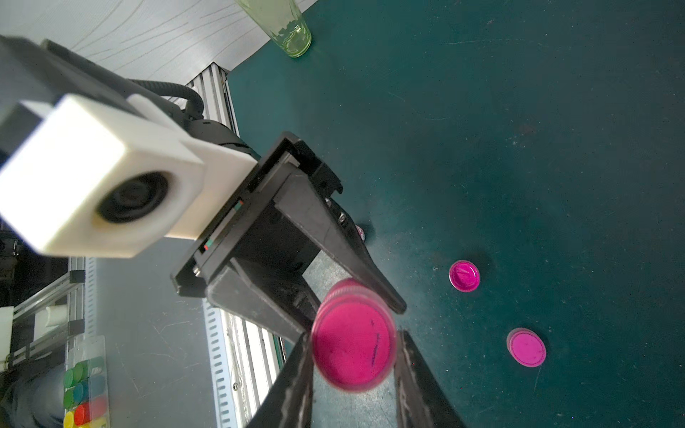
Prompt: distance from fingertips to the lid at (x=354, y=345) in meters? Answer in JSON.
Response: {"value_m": 0.009}

